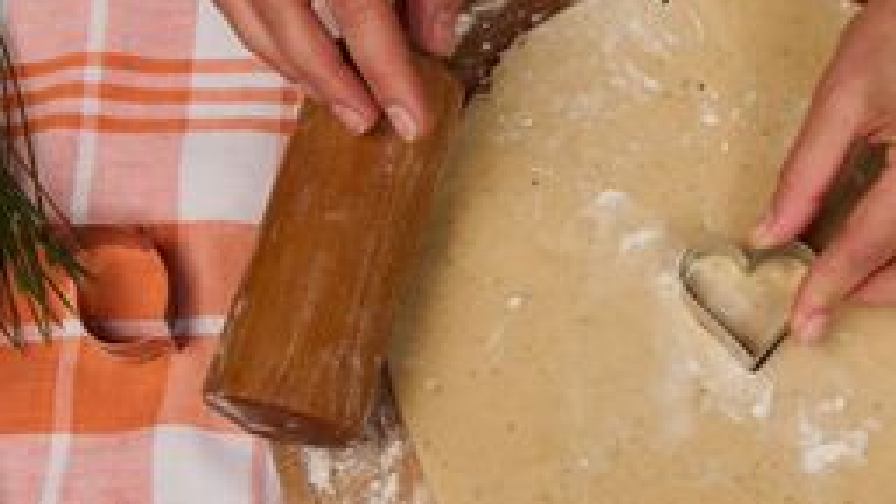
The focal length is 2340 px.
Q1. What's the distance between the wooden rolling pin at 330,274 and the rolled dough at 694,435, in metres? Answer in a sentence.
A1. The distance is about 0.152 m.

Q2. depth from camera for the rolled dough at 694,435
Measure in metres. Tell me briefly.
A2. Depth: 0.887 m.

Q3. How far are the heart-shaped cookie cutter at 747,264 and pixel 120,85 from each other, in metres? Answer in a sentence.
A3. I'd say 0.268 m.

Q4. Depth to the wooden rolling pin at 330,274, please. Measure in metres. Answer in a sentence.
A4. It's 0.830 m away.

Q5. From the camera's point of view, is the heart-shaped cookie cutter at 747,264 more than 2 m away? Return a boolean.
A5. false

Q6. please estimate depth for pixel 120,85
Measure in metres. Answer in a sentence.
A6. It's about 0.943 m away.

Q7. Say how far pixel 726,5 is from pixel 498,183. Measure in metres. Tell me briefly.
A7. Around 0.115 m, point to point.

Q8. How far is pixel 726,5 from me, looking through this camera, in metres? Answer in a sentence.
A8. I'd say 0.926 m.

